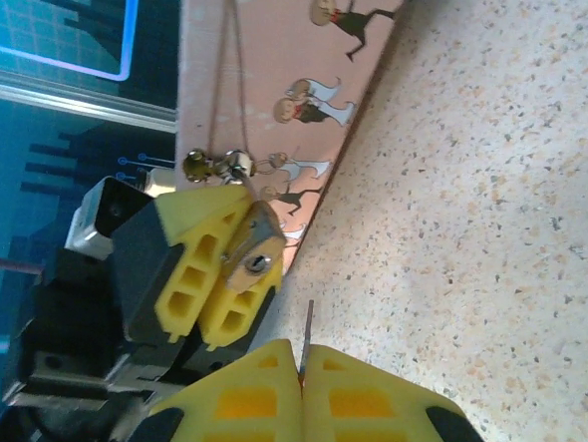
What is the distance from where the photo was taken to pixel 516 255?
13.5cm

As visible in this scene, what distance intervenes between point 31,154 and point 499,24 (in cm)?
86.9

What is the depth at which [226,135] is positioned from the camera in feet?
0.606

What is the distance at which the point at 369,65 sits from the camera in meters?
0.179

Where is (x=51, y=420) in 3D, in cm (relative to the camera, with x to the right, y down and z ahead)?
(-10.1, 8.3, 16.2)

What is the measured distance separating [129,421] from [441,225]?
16.0cm

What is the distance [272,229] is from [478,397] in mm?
98

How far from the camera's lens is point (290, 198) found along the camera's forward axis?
0.773 ft

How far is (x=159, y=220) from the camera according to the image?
157 mm

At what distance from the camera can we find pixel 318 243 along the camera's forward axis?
26.8 cm

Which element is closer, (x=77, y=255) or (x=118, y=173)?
(x=77, y=255)

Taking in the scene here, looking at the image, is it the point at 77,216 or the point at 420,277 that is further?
the point at 77,216

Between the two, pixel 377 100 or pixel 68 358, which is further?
pixel 377 100

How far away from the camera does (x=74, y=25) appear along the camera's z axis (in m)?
0.690

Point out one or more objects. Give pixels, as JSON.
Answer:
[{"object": "key", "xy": [307, 328]}]

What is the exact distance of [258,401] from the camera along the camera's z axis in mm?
72

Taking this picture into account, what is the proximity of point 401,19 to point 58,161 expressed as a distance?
0.792 metres

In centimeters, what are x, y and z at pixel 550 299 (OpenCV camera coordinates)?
(8.2, 2.5, 12.3)
